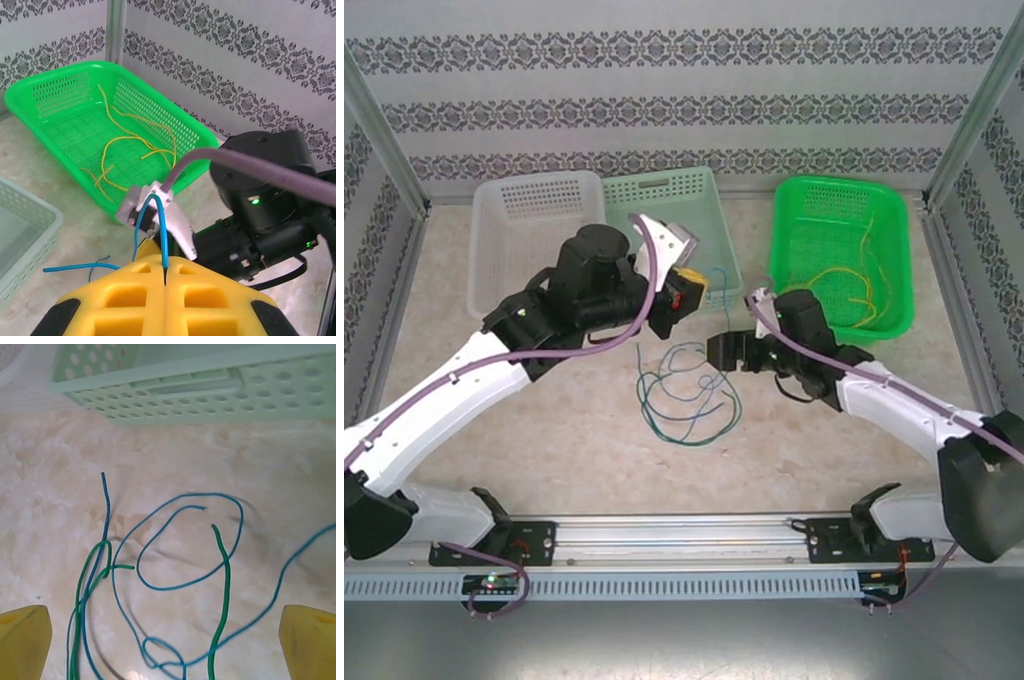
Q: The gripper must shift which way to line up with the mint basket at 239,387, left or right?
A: right
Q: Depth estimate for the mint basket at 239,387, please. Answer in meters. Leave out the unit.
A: 0.179
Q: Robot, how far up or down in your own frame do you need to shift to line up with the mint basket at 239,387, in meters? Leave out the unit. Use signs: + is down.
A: -0.062
